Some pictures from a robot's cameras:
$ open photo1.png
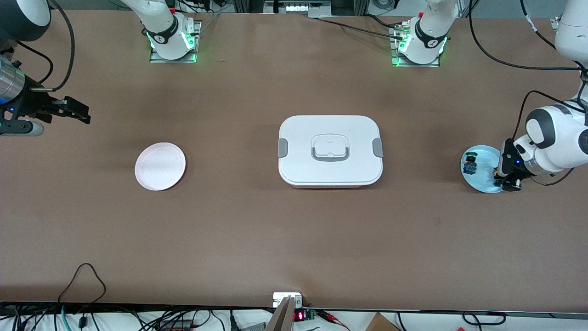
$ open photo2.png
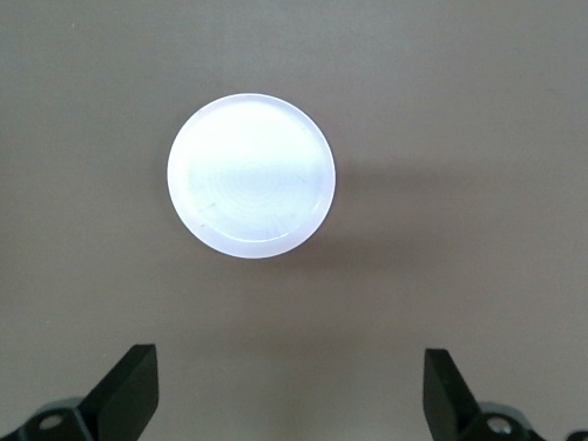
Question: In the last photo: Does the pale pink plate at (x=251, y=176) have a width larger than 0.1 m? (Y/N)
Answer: Y

